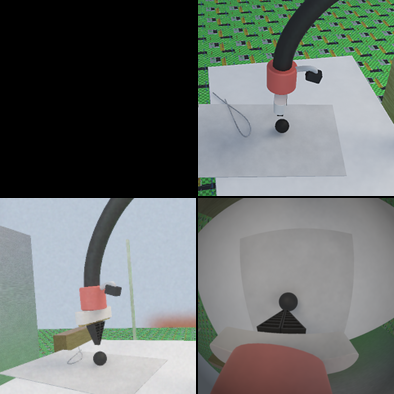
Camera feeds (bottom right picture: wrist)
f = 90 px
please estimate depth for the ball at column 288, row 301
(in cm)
16.8
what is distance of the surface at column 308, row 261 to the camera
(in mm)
182
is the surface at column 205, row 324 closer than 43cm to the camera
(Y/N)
N
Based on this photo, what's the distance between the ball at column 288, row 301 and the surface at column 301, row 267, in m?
0.077
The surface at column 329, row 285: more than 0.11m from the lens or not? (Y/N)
Y
